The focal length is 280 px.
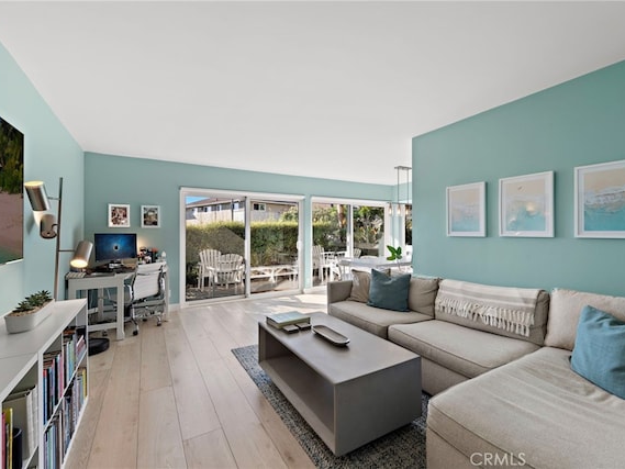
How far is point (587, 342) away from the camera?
5.43ft

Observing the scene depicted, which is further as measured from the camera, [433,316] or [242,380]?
[433,316]

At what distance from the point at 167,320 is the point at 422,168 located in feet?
13.3

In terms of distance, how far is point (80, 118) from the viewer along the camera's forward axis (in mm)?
2849

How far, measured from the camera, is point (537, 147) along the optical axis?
2.51 meters

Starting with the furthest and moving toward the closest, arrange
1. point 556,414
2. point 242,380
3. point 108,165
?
point 108,165
point 242,380
point 556,414

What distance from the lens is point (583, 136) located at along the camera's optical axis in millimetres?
2247

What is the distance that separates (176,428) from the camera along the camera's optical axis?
1.79 m

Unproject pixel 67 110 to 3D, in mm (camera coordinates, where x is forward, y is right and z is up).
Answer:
(2672, -2368, 1200)

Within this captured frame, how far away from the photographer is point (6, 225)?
5.09 feet

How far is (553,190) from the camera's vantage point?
2393mm

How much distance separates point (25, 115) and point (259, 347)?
2554 millimetres

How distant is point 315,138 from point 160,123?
178 cm

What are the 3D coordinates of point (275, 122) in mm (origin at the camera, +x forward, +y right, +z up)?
(3044, -407, 1214)

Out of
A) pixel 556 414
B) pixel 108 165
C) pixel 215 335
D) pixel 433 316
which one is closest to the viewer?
pixel 556 414

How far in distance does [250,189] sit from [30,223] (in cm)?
331

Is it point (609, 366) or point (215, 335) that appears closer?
point (609, 366)

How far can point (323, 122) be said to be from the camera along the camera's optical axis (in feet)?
10.1

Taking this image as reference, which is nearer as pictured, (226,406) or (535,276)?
(226,406)

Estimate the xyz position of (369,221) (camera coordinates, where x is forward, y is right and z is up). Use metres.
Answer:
(6.87, 1.38, 0.32)

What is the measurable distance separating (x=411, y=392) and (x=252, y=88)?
253 cm

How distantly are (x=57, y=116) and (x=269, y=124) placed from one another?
2112 mm

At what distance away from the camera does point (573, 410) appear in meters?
1.31
